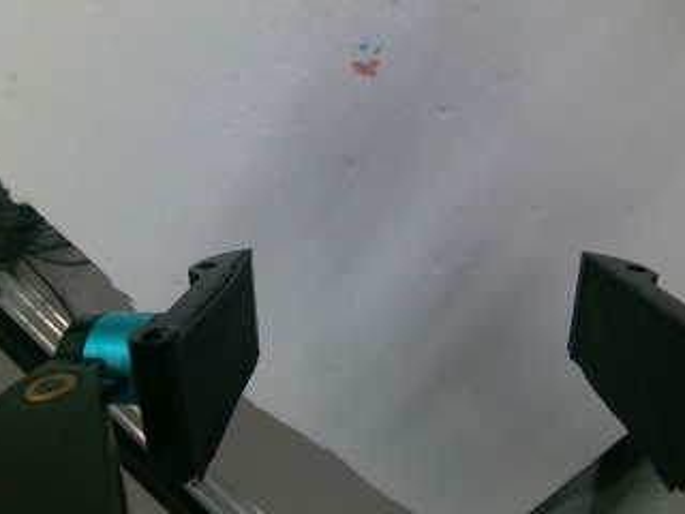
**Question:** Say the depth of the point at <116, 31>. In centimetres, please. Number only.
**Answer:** 18.1

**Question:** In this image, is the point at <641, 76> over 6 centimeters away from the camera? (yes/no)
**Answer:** yes

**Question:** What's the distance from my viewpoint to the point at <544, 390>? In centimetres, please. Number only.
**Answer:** 15.6

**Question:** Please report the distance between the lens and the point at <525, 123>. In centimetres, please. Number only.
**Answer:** 14.1

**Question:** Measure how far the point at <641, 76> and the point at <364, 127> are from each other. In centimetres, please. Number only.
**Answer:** 8.4

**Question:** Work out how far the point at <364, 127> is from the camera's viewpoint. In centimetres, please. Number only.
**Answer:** 15.8

